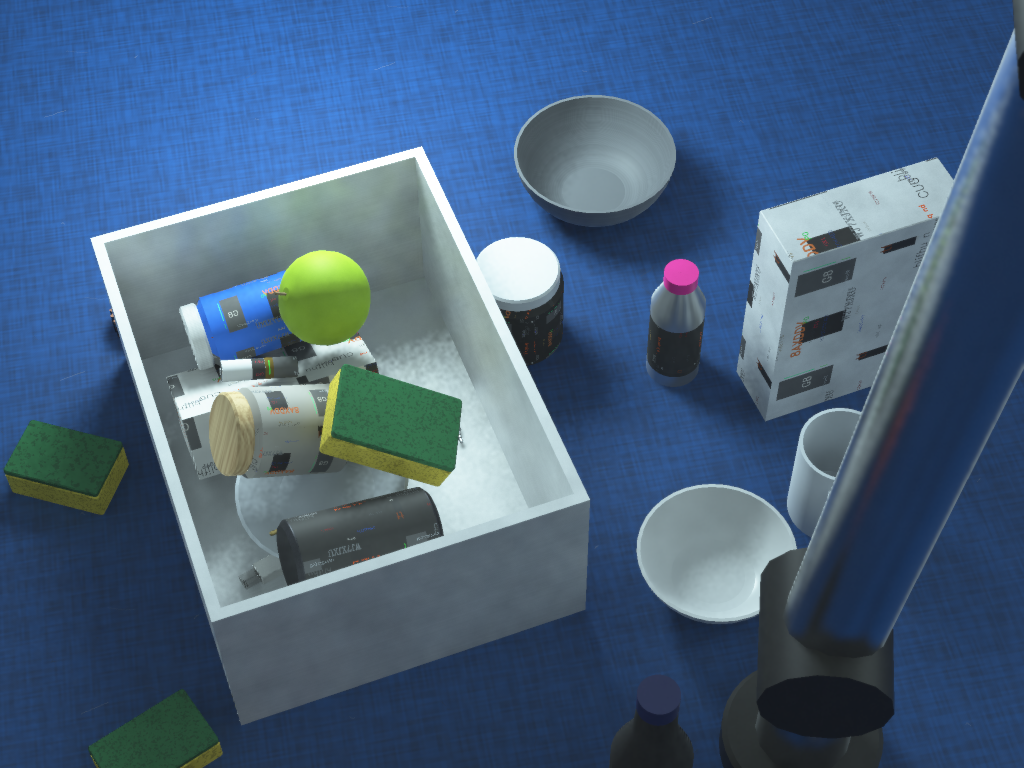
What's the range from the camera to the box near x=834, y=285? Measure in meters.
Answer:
1.5
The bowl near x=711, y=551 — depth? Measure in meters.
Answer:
1.6
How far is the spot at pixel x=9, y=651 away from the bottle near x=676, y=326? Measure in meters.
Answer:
0.6
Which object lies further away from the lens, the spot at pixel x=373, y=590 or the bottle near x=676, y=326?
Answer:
bottle near x=676, y=326
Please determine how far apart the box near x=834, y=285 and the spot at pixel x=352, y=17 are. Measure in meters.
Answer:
0.7
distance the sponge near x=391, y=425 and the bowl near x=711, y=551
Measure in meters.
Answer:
0.3
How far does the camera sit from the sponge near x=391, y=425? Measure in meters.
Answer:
1.5
